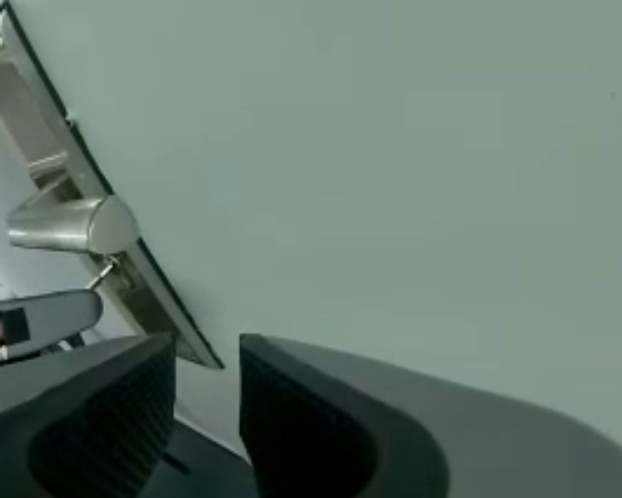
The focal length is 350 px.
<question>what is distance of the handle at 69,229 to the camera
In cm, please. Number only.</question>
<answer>11.6</answer>
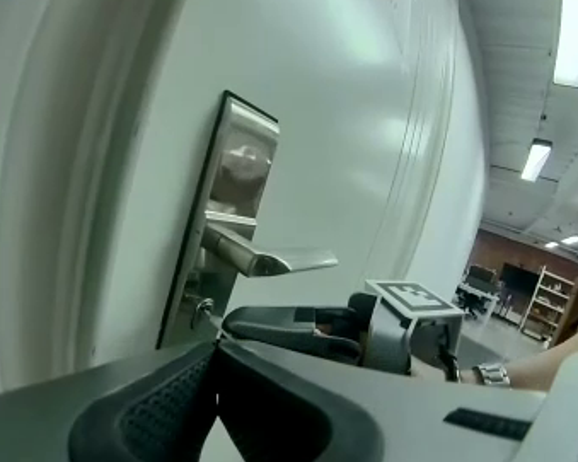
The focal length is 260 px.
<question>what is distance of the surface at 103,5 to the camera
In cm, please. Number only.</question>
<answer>12.7</answer>
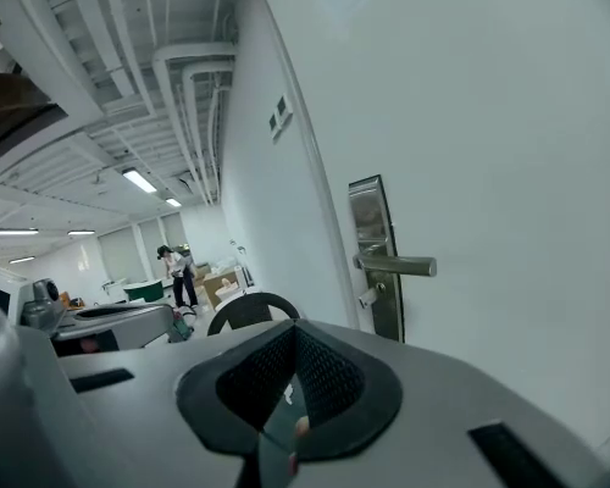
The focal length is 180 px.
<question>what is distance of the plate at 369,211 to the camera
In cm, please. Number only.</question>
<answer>30.3</answer>
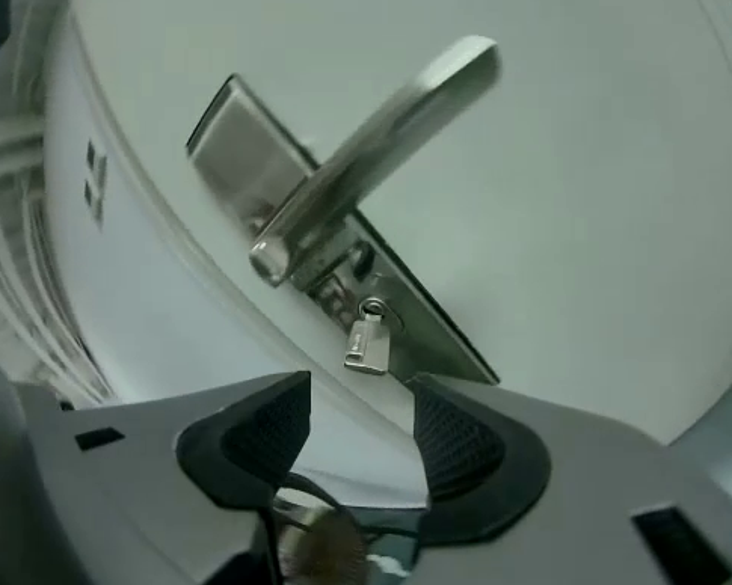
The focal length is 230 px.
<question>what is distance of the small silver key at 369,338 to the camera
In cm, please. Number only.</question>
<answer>13.5</answer>
